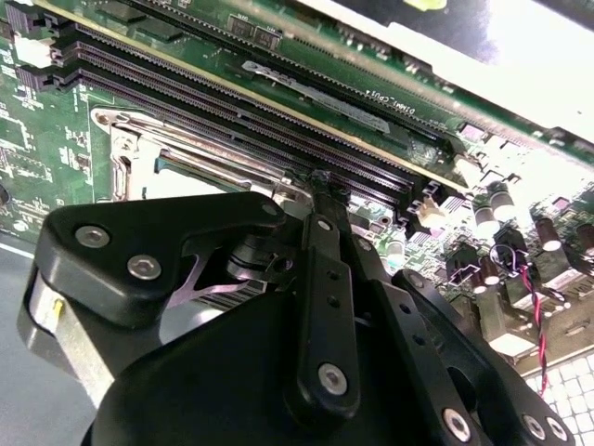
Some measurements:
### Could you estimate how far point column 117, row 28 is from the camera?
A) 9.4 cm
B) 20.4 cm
A)

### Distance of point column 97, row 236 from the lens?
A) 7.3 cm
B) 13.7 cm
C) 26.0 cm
A)

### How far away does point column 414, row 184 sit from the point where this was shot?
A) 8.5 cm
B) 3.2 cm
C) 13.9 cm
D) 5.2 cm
C)

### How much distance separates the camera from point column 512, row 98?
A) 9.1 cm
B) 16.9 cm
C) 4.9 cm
C)

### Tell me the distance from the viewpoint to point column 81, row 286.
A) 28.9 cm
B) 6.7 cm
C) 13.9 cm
B)

